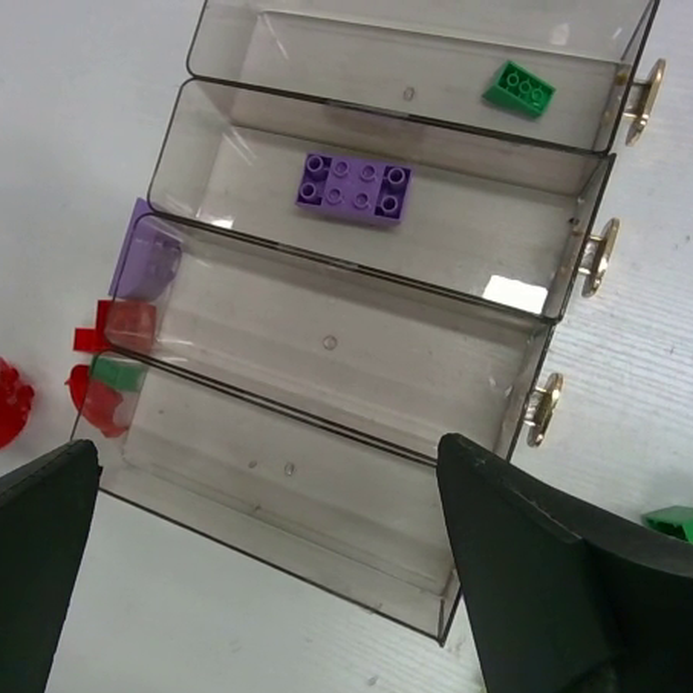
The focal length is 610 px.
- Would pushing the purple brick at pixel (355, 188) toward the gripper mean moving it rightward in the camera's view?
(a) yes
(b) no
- b
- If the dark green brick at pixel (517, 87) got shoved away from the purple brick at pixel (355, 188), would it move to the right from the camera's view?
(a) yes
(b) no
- a
